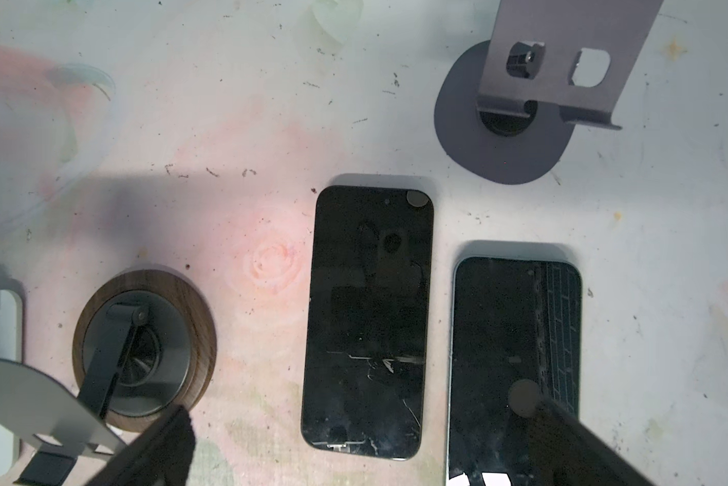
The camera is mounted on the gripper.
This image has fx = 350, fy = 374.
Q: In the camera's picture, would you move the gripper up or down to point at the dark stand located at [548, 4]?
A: Up
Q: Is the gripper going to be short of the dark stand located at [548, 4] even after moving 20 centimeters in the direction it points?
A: No
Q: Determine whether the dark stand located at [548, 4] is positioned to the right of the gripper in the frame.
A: Yes
